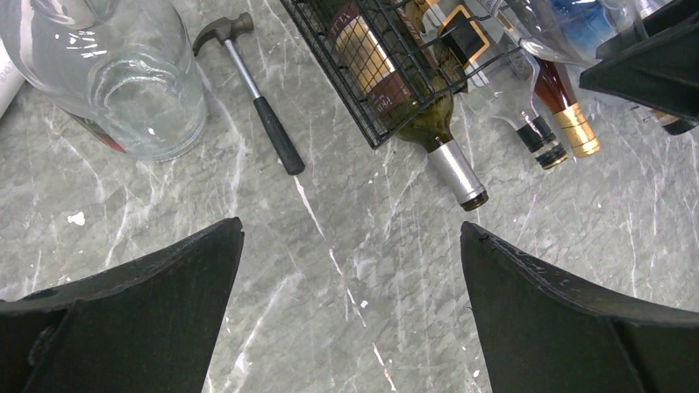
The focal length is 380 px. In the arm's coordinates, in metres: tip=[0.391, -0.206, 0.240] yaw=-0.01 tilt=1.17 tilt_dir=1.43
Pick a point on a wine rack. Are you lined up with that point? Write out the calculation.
Wine rack: pixel (386, 127)
Spot straight below the gripper: (287, 260)
Offset right in the picture ~ 0.082 m
Offset up in the picture ~ 0.127 m
Picture right, in the arm's axes = (cos(yaw), sin(yaw)) = (cos(-0.01), sin(-0.01)) = (1.000, -0.010)
Picture up, in the arm's axes = (-sin(yaw), cos(yaw)) = (0.010, 1.000)
Move = offset right * picture right + offset up * picture up = 0.082 * (1.000, -0.010) + 0.127 * (0.010, 1.000) = (0.083, 0.126) m
Goal = tip + move = (0.391, -0.206) + (0.083, 0.126) = (0.474, -0.080) m
Distance to move = sqrt(0.083**2 + 0.126**2) = 0.151 m
Lined up (within 0.02 m)? 0.151 >= 0.02, so no
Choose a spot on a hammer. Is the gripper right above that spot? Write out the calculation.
Hammer: pixel (223, 29)
Spot straight below the gripper: (287, 260)
Offset right in the picture ~ -0.078 m
Offset up in the picture ~ 0.212 m
Picture right, in the arm's axes = (cos(yaw), sin(yaw)) = (cos(-0.01), sin(-0.01)) = (1.000, -0.010)
Picture up, in the arm's axes = (-sin(yaw), cos(yaw)) = (0.010, 1.000)
Move = offset right * picture right + offset up * picture up = -0.078 * (1.000, -0.010) + 0.212 * (0.010, 1.000) = (-0.076, 0.213) m
Goal = tip + move = (0.391, -0.206) + (-0.076, 0.213) = (0.315, 0.007) m
Distance to move = sqrt((-0.076)**2 + 0.213**2) = 0.226 m
Lined up (within 0.02 m)? 0.226 >= 0.02, so no
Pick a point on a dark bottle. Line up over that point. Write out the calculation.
Dark bottle: pixel (553, 88)
Spot straight below the gripper: (287, 260)
Offset right in the picture ~ 0.284 m
Offset up in the picture ~ 0.200 m
Picture right, in the arm's axes = (cos(yaw), sin(yaw)) = (cos(-0.01), sin(-0.01)) = (1.000, -0.010)
Picture up, in the arm's axes = (-sin(yaw), cos(yaw)) = (0.010, 1.000)
Move = offset right * picture right + offset up * picture up = 0.284 * (1.000, -0.010) + 0.200 * (0.010, 1.000) = (0.286, 0.197) m
Goal = tip + move = (0.391, -0.206) + (0.286, 0.197) = (0.677, -0.009) m
Distance to move = sqrt(0.286**2 + 0.197**2) = 0.347 m
Lined up before the move (within 0.02 m)? 0.347 >= 0.02, so no
